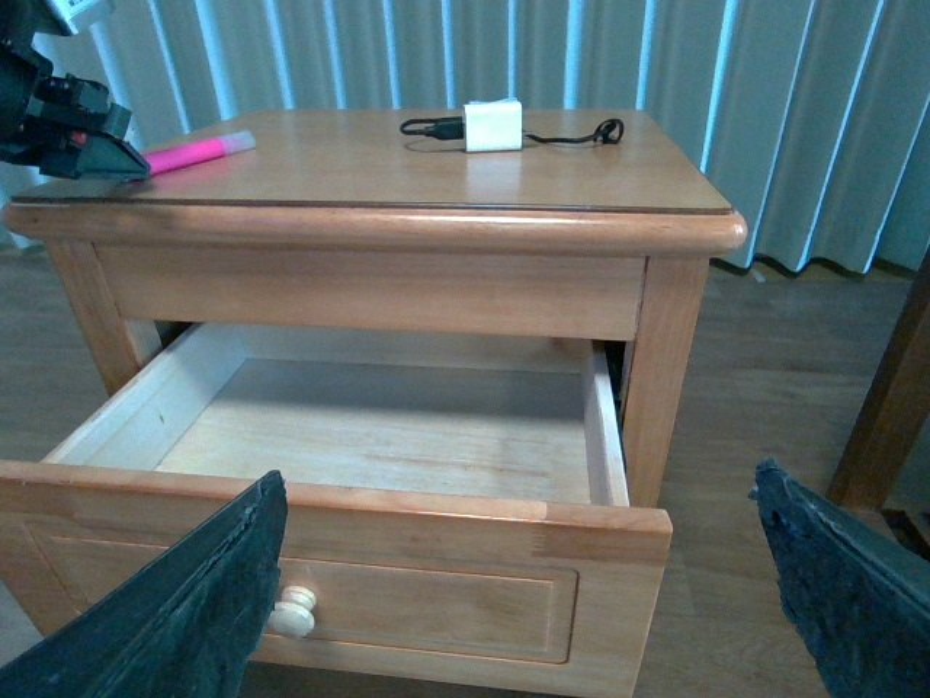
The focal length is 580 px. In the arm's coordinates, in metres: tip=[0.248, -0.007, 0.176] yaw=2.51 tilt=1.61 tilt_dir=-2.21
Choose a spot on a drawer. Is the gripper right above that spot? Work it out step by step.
Drawer: pixel (438, 512)
Where the gripper would land: below the picture
Error right in the picture: about -0.025 m
Error up in the picture: about 0.121 m
Picture right, in the arm's axes = (cos(yaw), sin(yaw)) = (cos(2.51), sin(2.51)) = (-0.807, 0.590)
Picture up, in the arm's axes = (-sin(yaw), cos(yaw)) = (-0.590, -0.807)
Move = error right * picture right + error up * picture up = -0.025 * (-0.807, 0.590) + 0.121 * (-0.590, -0.807) = (-0.051, -0.112) m
New position = tip + move = (0.248, -0.007) + (-0.051, -0.112) = (0.197, -0.119) m
Length of the move = sqrt((-0.051)^2 + (-0.112)^2) = 0.123 m
Lined up (within 0.02 m)? 0.123 >= 0.02, so no
